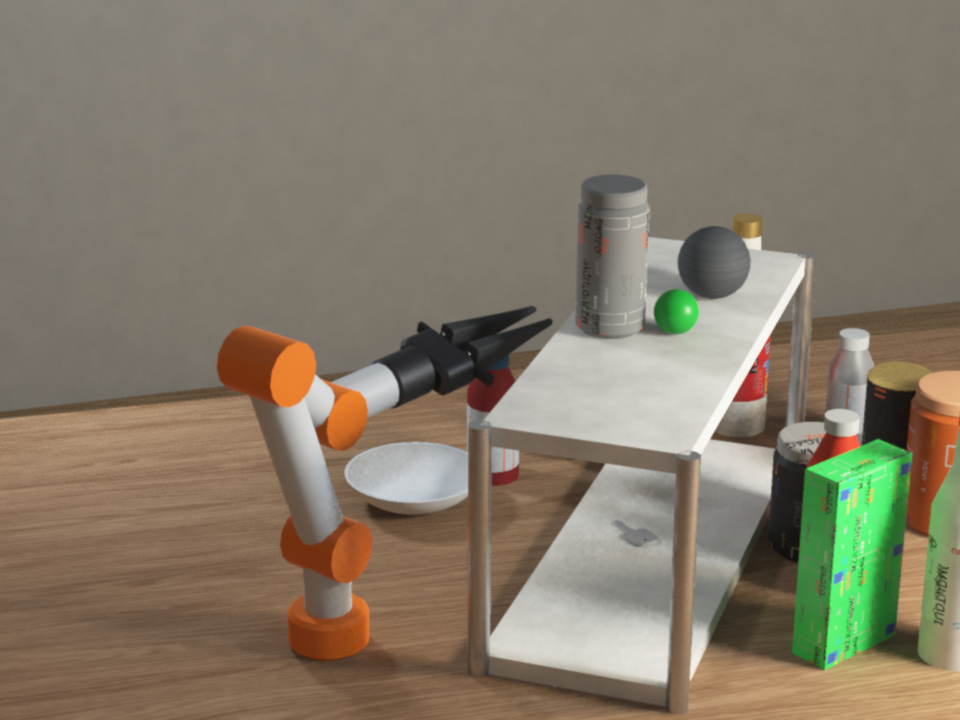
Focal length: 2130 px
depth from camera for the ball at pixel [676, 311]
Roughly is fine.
1.9m
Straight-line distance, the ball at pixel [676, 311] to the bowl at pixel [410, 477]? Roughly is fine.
0.4m
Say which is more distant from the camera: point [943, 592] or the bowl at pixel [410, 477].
the bowl at pixel [410, 477]
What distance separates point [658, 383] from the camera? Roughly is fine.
1.8m
